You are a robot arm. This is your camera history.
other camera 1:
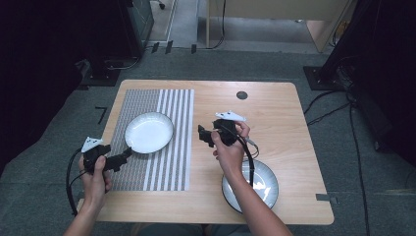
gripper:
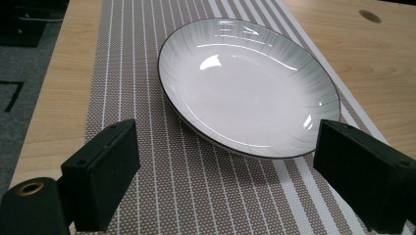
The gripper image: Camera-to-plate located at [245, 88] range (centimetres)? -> Roughly 24 centimetres
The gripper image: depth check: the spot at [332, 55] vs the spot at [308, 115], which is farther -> The spot at [332, 55]
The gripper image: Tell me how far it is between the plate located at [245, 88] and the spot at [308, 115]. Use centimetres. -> Roughly 7 centimetres
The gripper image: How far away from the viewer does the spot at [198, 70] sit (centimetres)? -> Roughly 23 centimetres
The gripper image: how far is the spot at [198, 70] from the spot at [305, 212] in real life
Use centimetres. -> Roughly 16 centimetres
